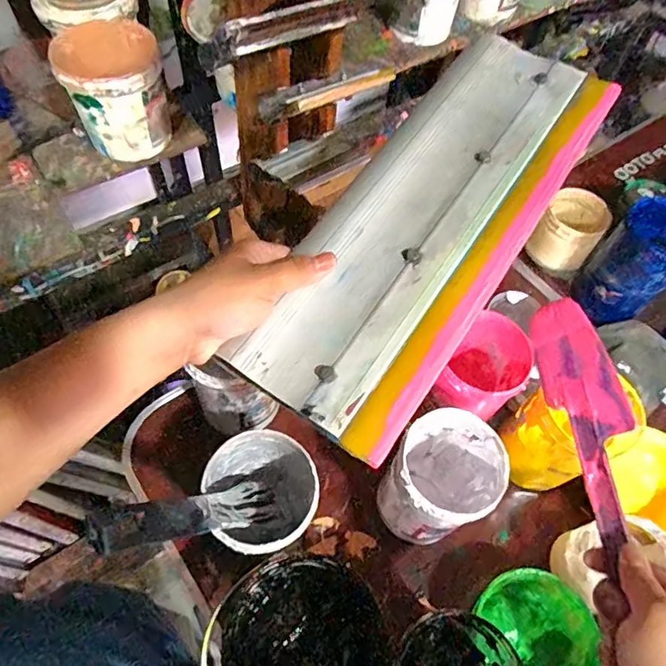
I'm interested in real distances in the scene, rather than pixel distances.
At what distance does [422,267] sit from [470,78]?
19.3cm

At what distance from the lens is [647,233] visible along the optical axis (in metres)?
0.650

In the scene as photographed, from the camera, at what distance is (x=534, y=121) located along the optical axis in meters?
0.389

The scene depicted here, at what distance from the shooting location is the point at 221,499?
1.393 feet

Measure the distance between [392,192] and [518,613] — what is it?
44.9 cm

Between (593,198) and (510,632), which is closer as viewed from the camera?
(510,632)

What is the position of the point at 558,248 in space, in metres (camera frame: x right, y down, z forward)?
(0.324, -0.122, 0.729)

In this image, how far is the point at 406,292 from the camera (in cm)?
32.5

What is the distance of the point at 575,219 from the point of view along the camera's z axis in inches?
30.44

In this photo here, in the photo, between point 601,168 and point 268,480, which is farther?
point 601,168

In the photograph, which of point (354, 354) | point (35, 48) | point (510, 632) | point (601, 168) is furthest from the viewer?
point (601, 168)

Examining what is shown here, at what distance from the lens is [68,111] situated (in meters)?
0.762

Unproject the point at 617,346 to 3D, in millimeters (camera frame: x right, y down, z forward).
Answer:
(372, 18, 664)

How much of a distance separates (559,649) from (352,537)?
0.229m

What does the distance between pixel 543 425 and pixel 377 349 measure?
27.5 cm

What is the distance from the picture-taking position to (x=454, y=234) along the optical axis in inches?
13.52

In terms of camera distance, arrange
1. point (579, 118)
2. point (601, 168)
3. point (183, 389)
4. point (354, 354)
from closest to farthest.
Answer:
point (354, 354) < point (579, 118) < point (183, 389) < point (601, 168)

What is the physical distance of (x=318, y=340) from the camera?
31.5 centimetres

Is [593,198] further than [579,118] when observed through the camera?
Yes

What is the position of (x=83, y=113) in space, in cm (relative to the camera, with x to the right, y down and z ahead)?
(-32.0, -28.0, 64.9)

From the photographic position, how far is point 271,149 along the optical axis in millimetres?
601

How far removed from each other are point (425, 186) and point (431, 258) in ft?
0.204

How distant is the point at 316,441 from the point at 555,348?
30.9 cm
